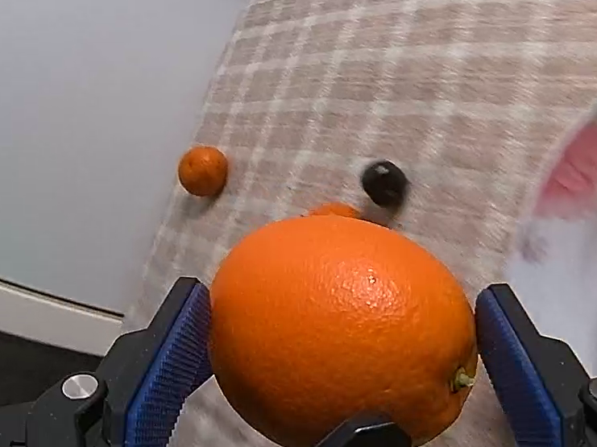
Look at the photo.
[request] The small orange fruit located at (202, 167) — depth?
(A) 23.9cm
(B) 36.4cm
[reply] (B) 36.4cm
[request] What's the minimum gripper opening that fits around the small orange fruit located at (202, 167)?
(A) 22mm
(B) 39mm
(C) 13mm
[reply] (B) 39mm
